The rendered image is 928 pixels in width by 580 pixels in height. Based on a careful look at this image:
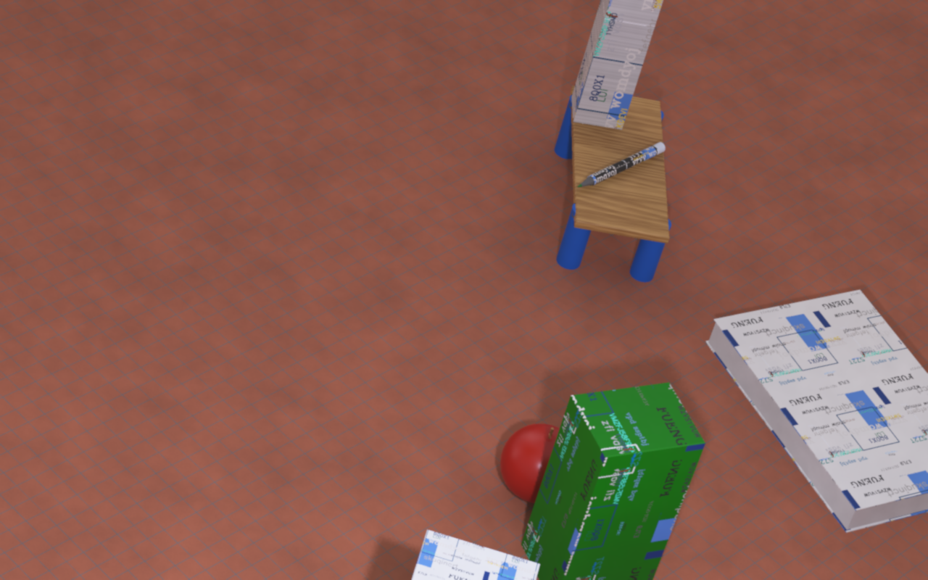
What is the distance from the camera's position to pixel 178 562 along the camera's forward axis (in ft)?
6.39

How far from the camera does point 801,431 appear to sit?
2157 mm

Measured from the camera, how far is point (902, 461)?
215.6 cm

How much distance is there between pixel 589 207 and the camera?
226.0cm

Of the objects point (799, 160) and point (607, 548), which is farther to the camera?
point (799, 160)

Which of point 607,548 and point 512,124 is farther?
point 512,124

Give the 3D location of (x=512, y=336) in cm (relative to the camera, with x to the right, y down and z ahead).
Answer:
(4.0, 3.9, 221.0)

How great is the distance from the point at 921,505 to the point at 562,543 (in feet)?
1.15

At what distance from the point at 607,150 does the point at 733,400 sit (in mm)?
264

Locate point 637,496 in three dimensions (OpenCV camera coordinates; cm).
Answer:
(12.7, 15.2, 193.4)

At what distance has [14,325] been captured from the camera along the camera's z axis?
2.09 m

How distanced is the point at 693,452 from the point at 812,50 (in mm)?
804

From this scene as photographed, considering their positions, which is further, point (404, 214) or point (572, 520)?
point (404, 214)

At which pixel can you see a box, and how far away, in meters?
(613,485), 1.913 meters

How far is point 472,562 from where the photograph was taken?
1.83 metres

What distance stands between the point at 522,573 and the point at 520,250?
517 mm

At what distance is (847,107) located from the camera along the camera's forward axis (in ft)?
8.40

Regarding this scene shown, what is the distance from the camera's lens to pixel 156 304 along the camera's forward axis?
2.15 metres
